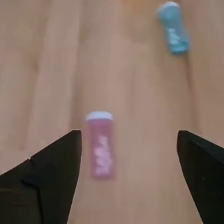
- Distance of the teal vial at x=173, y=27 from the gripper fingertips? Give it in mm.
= 211
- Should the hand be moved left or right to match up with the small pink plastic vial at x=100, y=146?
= left
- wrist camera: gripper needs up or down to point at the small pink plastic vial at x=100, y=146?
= down
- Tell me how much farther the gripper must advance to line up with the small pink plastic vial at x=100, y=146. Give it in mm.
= 105
